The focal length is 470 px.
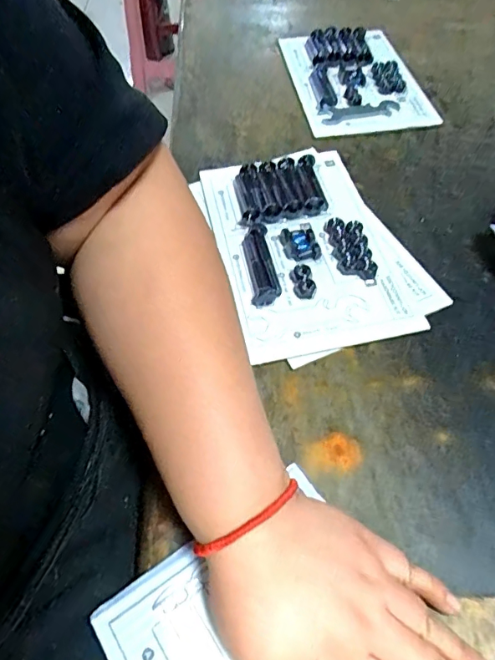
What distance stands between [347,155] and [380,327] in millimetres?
228

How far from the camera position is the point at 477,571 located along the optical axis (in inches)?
11.00

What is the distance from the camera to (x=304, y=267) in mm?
405

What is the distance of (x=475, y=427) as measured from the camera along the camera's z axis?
33.3 cm

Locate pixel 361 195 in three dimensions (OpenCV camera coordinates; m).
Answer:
(0.115, -0.136, 0.471)

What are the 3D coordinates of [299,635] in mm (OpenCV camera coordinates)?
(26, 150, 229)

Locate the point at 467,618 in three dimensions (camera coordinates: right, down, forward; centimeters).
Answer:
(12.6, 16.5, 26.6)

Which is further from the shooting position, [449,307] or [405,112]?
[405,112]

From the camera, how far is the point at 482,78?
23.92 inches

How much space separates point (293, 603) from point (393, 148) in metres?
0.476

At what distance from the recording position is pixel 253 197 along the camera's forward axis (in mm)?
458

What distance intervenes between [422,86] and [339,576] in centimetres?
57.7

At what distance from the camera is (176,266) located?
10.28 inches

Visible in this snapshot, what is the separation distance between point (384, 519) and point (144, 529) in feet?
0.508

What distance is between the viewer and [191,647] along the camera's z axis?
0.257m

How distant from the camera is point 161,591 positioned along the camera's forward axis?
273mm

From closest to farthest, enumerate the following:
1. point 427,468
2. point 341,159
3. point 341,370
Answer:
point 427,468 < point 341,370 < point 341,159

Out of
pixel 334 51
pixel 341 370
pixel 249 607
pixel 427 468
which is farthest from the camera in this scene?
pixel 334 51

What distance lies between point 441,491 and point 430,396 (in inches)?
2.74

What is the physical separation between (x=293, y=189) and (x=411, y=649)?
1.235ft

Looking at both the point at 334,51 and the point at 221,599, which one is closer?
the point at 221,599

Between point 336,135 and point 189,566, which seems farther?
point 336,135

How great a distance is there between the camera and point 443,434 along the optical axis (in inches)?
12.99
